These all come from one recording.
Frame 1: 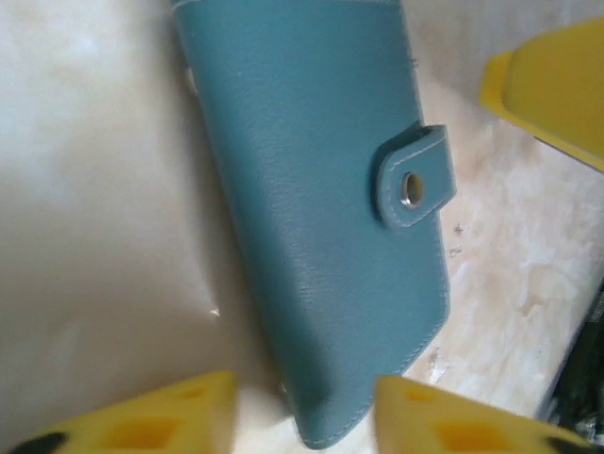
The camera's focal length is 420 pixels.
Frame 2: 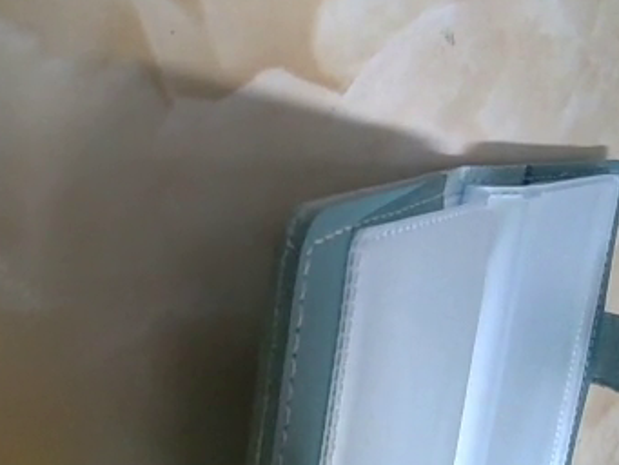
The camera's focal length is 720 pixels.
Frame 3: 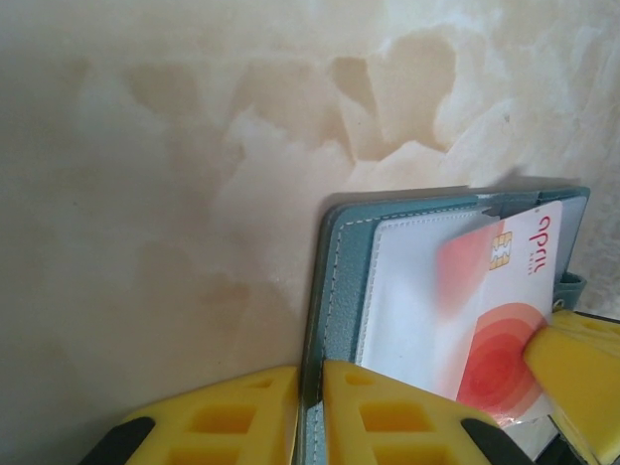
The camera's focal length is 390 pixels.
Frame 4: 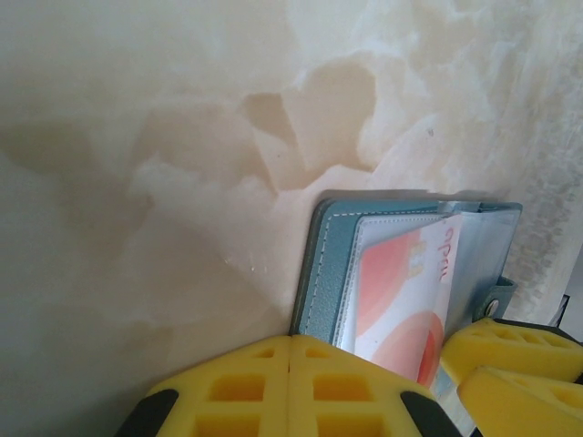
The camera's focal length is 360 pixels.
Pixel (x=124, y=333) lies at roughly 2.4 inches from the camera.
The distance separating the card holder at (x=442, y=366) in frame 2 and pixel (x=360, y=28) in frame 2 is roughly 2.4 inches.
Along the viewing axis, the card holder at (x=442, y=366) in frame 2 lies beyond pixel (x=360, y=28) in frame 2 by 0.8 inches.
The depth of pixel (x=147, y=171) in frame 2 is 3.4 inches.
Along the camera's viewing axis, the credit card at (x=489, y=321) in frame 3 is 5.1 inches out.
